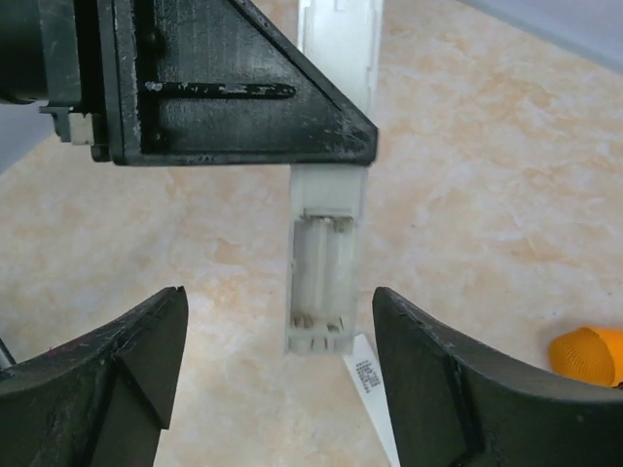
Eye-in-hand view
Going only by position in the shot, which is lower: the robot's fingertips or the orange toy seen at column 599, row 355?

the orange toy seen at column 599, row 355

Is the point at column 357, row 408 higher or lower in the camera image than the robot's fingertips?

lower

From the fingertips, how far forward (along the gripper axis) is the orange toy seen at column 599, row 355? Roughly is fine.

6 centimetres

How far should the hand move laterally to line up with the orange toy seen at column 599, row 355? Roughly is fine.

right: 25 centimetres

